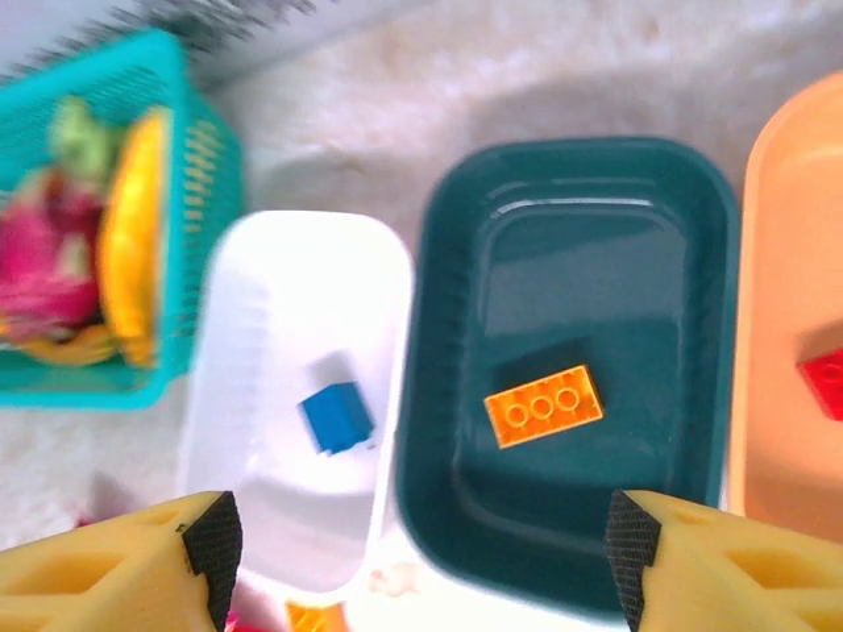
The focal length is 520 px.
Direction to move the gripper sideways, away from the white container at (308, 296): right.
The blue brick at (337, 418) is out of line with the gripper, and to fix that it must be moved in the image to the right.
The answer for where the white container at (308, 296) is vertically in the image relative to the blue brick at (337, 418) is up.
